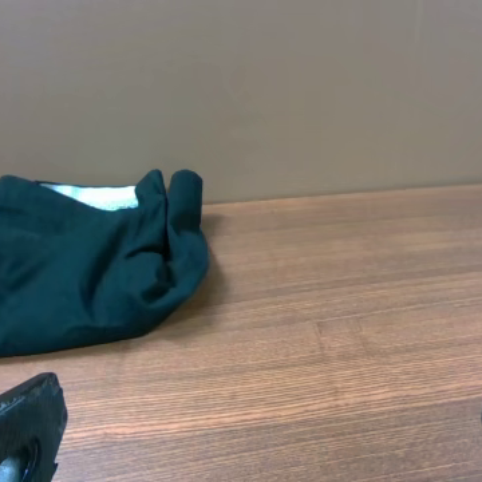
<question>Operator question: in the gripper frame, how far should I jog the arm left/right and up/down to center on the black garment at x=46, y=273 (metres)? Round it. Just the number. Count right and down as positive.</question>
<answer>[-0.21, 0.12]</answer>
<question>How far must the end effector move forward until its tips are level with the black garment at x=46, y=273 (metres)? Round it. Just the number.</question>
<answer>0.26</answer>
